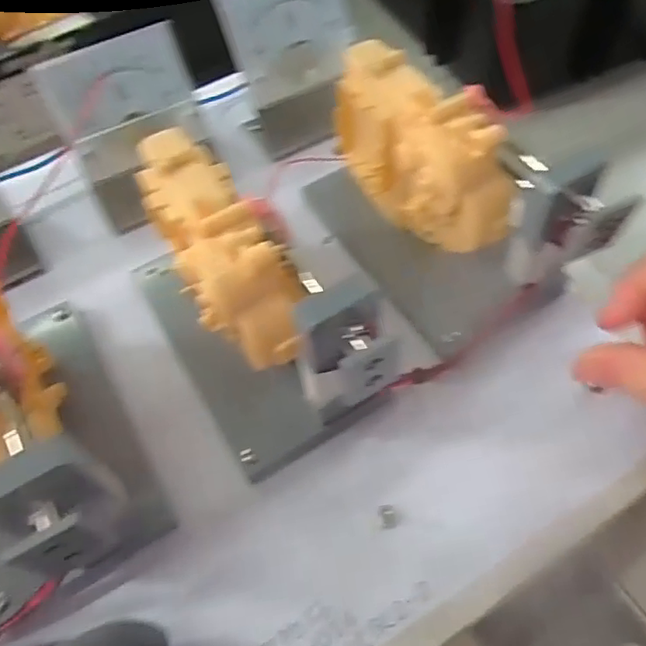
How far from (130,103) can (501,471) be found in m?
0.237

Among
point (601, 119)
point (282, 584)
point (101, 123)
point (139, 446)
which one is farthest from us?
point (601, 119)

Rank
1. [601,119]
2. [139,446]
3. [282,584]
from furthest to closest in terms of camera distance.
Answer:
[601,119], [139,446], [282,584]

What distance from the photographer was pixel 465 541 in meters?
0.222

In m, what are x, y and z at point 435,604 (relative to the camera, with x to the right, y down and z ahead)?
(0.040, 0.099, 0.212)

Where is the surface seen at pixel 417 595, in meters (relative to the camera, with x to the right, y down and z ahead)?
(0.033, 0.097, 0.213)

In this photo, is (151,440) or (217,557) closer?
(217,557)

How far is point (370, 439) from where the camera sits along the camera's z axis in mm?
242

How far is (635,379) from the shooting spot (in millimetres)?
205

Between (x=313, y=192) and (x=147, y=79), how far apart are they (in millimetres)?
96

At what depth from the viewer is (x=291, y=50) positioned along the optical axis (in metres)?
0.305

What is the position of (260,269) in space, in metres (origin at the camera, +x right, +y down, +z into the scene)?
(-0.020, -0.017, 0.197)

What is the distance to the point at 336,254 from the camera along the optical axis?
299mm

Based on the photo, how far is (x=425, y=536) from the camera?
223 millimetres

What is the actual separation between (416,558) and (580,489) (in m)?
0.068

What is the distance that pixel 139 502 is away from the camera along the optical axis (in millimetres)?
237

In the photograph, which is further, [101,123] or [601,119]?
[601,119]

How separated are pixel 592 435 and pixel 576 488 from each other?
0.077 feet

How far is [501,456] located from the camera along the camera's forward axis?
9.40 inches

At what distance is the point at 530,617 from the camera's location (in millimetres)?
266

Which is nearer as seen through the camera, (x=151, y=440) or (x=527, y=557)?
(x=527, y=557)

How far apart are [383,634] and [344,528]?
3.8 cm

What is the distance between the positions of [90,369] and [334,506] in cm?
12.4
